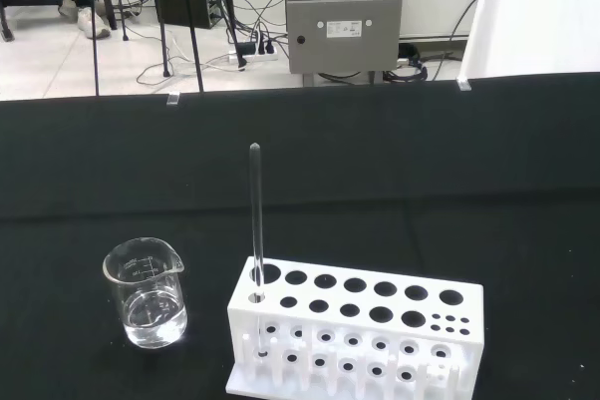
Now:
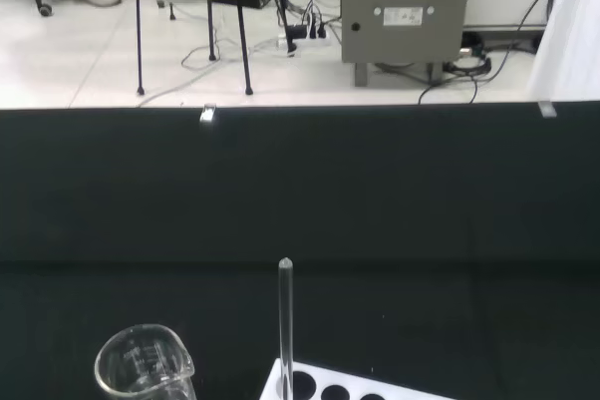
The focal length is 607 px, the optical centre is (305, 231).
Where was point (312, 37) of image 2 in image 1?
[261, 53]
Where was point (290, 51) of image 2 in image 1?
[241, 66]
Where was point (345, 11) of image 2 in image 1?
[290, 26]
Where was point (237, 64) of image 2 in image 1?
[191, 79]
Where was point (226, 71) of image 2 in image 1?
[181, 85]
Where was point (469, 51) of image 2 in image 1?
[407, 61]
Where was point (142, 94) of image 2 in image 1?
hidden
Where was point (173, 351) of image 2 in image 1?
[165, 259]
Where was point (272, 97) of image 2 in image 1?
hidden
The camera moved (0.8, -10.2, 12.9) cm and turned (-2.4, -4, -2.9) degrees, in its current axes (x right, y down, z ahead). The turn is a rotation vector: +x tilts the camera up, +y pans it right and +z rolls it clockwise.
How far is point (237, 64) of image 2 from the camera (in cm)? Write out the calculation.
In image 1: (191, 79)
Lens distortion: small
Without the rotation = (191, 79) rotated by (2.4, 4, 2.9) degrees = (242, 49)
Shift in y = 49 - 64 = -15 px
Pixels from centre = 49 - 231 = -182 px
Depth = (focal length * move down - pixels from centre * move ahead) / shift = (607 * (-10.2) - (-182) * 12.9) / (-15) = (-6191.4 - (-2347.8)) / (-15) = -3843.6 / (-15) = 256.2 cm
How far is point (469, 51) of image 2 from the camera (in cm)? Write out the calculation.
In image 1: (407, 61)
Lens distortion: small
Without the rotation = (407, 61) rotated by (2.4, 4, 2.9) degrees = (462, 37)
Shift in y = 37 - 51 = -14 px
Pixels from centre = 37 - 231 = -194 px
Depth = (focal length * move down - pixels from centre * move ahead) / shift = (607 * (-10.2) - (-194) * 12.9) / (-14) = (-6191.4 - (-2502.6)) / (-14) = -3688.8 / (-14) = 263.5 cm
